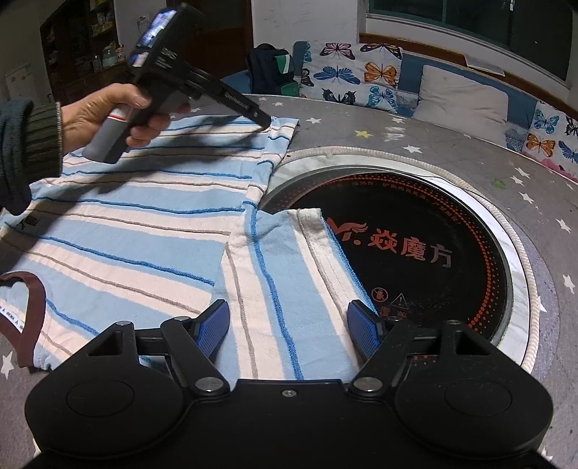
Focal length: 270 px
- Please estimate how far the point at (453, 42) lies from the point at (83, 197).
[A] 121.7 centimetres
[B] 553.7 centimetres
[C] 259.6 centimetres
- C
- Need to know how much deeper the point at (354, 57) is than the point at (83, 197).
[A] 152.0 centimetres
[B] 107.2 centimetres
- B
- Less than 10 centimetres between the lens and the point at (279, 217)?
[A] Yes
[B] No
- B
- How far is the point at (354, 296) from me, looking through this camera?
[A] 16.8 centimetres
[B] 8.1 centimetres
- A
